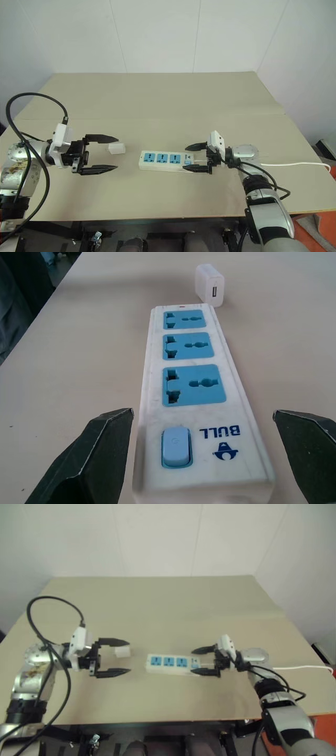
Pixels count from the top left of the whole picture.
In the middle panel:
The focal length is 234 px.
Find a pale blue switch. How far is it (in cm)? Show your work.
Pixel: (175, 446)
Edges: (162, 447), (190, 446)
Apparent size = sqrt((190 - 162)^2 + (447 - 446)^2) = 28 px
Real size: about 1.2 cm
Depth = focal length * real size / apparent size = 234 * 1.2 / 28 = 10.0 cm
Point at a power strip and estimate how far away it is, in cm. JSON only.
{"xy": [197, 429], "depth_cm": 10.7}
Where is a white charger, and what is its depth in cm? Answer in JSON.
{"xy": [209, 284], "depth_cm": 26.6}
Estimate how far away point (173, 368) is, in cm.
14.5
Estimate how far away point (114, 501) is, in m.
0.075
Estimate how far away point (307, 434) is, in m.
0.079
